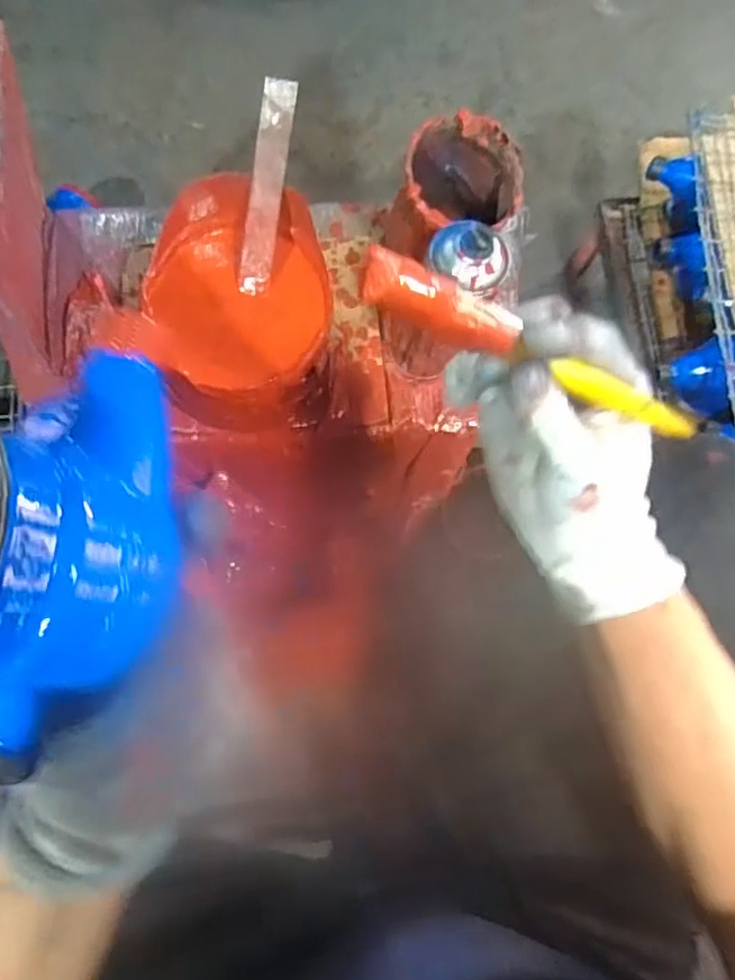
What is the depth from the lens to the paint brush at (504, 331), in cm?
26.9
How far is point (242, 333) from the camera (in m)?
0.508
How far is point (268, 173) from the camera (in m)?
0.514
